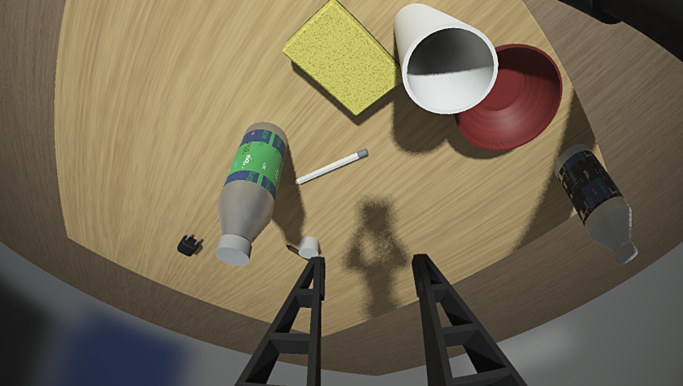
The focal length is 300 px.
The depth of the sponge at pixel column 344, row 58 is 24.7 centimeters.
Looking through the camera, the cup at pixel column 443, row 59 is about 23.1 centimeters away.
The camera is separated from the cylinder at pixel column 308, row 247 by 47.6 centimeters.
The plug at pixel column 188, row 245 is at a depth of 48.9 centimeters.
Checking the pencil at pixel column 331, row 166 against the bottle at pixel column 250, row 191, the one with less depth is the bottle.
Of the spot at pixel column 210, row 30 and the spot at pixel column 212, row 111, the more distant from the viewpoint is the spot at pixel column 212, row 111.
From the plug at pixel column 188, row 245 to the cup at pixel column 443, row 59 it is 49.0 centimeters.
When the spot at pixel column 180, row 203 and the spot at pixel column 322, row 97 are compared by distance to the camera, the closer is the spot at pixel column 322, row 97.
